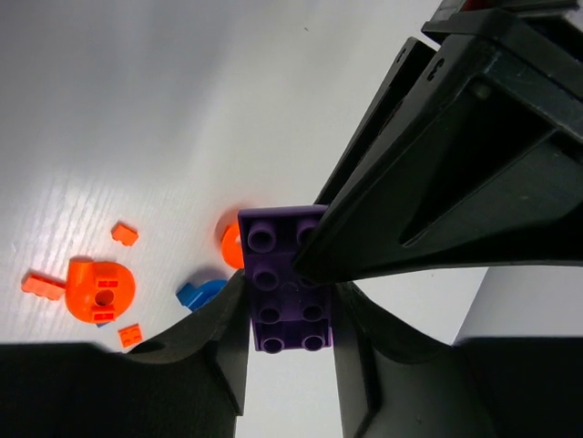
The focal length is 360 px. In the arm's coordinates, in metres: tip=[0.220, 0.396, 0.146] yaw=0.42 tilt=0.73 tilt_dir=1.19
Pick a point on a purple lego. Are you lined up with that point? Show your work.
Purple lego: pixel (287, 292)
Going straight down, the gripper lands at: (291, 275)
Offset right in the picture ≈ -0.012 m
Offset up in the picture ≈ 0.003 m
Picture right, in the arm's axes = (cos(yaw), sin(yaw)) = (cos(0.42), sin(0.42)) = (0.913, 0.408)
Picture up, in the arm's axes = (-sin(yaw), cos(yaw)) = (-0.408, 0.913)
Move = offset right · picture right + offset up · picture up = -0.012 · (0.913, 0.408) + 0.003 · (-0.408, 0.913) = (-0.012, -0.002) m
Target = tip + move = (0.220, 0.396) + (-0.012, -0.002) = (0.208, 0.394) m
Distance to move = √((-0.012)² + (-0.002)²) = 0.012 m
Lined up (within 0.02 m)? 0.012 < 0.02, so yes
